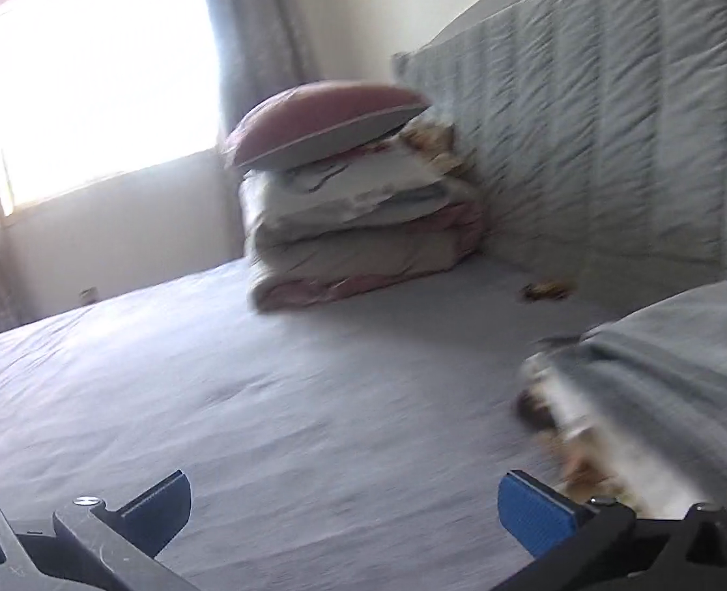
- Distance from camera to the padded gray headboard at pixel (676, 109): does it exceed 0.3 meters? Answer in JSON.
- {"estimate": true}
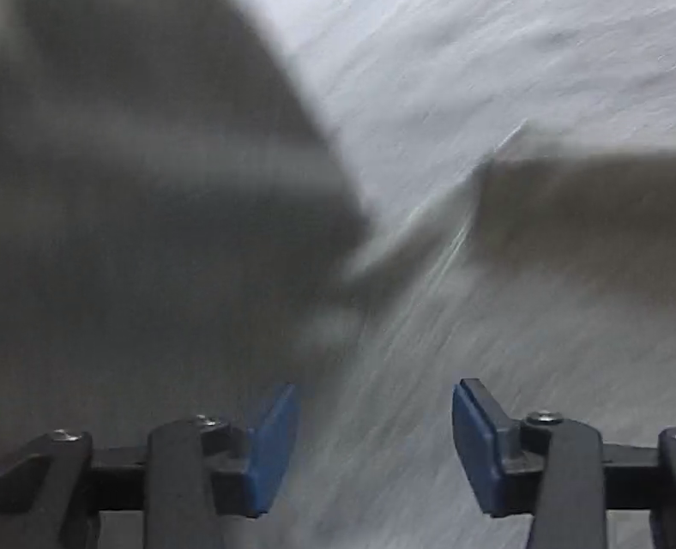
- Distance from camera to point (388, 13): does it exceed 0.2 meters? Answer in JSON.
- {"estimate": true}
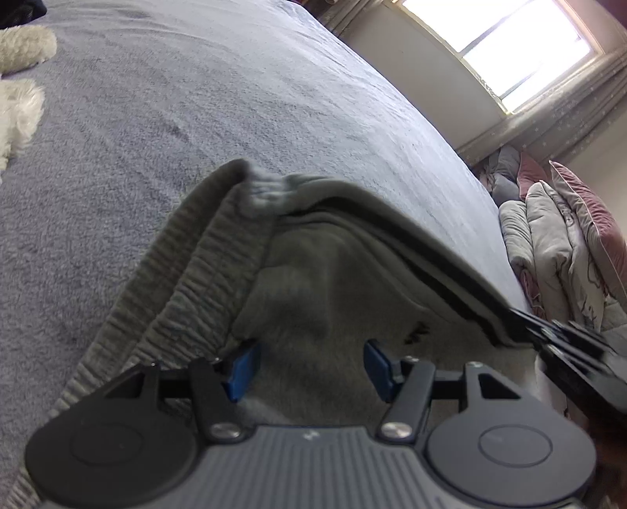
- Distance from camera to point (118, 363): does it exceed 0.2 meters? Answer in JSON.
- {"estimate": false}
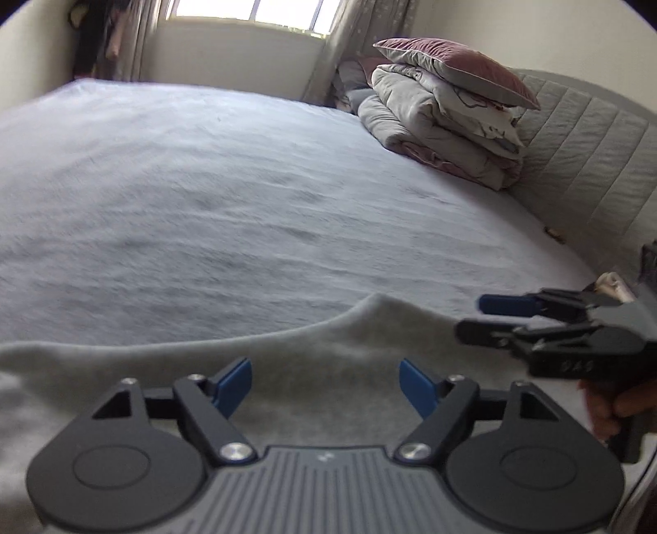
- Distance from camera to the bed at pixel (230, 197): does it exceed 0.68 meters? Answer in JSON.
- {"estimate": false}
